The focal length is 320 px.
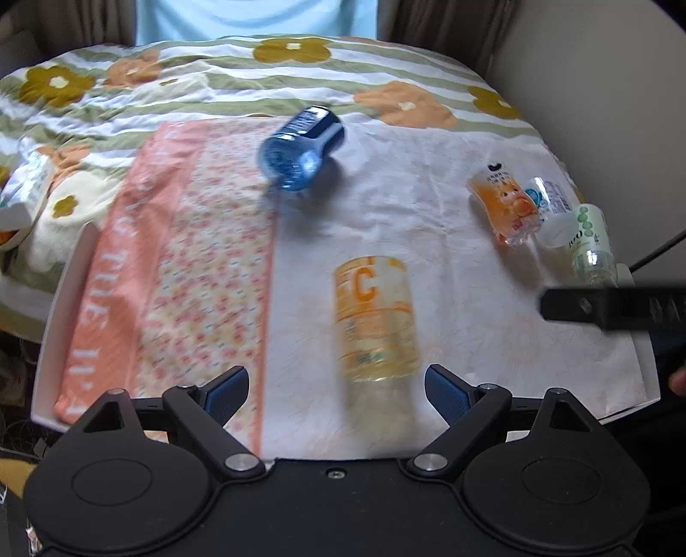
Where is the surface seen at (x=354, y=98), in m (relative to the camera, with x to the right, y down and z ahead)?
(0.047, -0.530, 0.733)

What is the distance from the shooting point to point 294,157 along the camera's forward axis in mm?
282

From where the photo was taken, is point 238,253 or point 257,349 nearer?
point 257,349

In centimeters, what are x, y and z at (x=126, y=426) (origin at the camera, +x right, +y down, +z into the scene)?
(-5.7, 3.5, 6.8)

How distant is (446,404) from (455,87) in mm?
1119

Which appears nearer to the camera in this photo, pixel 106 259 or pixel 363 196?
pixel 106 259

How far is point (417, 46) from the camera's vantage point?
1.080m

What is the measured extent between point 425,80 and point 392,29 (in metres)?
0.540

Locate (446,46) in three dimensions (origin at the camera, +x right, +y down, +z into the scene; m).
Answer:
(0.500, -1.149, 1.063)

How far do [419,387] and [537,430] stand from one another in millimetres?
182

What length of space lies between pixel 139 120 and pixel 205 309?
74.4 cm

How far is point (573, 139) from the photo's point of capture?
30.12 inches

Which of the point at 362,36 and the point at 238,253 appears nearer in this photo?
the point at 238,253

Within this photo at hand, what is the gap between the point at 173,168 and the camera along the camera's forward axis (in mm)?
316

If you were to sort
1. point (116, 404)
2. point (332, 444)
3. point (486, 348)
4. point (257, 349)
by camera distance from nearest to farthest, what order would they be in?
point (116, 404) < point (332, 444) < point (257, 349) < point (486, 348)

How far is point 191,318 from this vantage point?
0.248 metres

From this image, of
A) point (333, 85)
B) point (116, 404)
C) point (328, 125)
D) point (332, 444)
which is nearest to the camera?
point (116, 404)

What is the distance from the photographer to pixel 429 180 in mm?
352

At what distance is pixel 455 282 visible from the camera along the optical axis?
0.293 meters

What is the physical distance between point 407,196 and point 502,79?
127.7 centimetres

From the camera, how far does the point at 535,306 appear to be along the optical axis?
29.4 cm

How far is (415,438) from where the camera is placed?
0.224 metres

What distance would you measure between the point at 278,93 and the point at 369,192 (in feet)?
1.971
